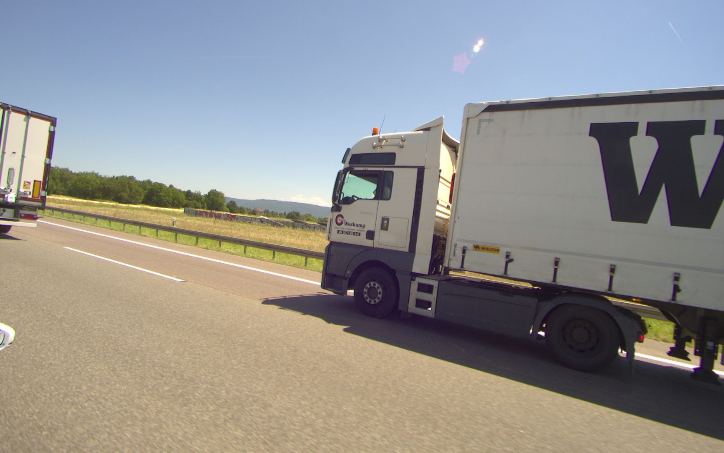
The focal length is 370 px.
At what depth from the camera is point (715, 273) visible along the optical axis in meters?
4.79

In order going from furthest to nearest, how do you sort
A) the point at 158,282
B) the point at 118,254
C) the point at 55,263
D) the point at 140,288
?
the point at 118,254 > the point at 55,263 > the point at 158,282 > the point at 140,288

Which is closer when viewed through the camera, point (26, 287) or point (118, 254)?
point (26, 287)

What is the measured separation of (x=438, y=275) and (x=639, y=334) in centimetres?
304

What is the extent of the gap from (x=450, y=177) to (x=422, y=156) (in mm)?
694

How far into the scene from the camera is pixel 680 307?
533cm

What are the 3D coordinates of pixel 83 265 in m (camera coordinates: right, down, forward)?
(-6.72, 0.68, 8.94)

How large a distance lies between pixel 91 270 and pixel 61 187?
5398 mm

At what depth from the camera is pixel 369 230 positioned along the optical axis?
7630 mm

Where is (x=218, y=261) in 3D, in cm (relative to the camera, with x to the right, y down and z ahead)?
(-555, 89, 1418)

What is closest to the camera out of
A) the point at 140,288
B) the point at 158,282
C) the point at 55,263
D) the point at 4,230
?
the point at 140,288

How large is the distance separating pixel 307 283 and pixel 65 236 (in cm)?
1181

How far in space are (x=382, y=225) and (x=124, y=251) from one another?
10327 mm

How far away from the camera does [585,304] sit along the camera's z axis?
616 cm

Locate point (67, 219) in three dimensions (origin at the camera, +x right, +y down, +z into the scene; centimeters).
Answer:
(-2215, -123, 2783)

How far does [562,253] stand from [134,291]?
7409 mm

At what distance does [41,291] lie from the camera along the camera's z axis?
19.7 feet

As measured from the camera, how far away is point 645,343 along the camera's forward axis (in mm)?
5368

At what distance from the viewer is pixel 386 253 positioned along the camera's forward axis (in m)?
7.36

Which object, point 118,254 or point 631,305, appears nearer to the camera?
point 631,305

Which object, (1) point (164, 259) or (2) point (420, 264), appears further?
(1) point (164, 259)

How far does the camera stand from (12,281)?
641cm

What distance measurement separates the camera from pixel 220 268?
12032mm
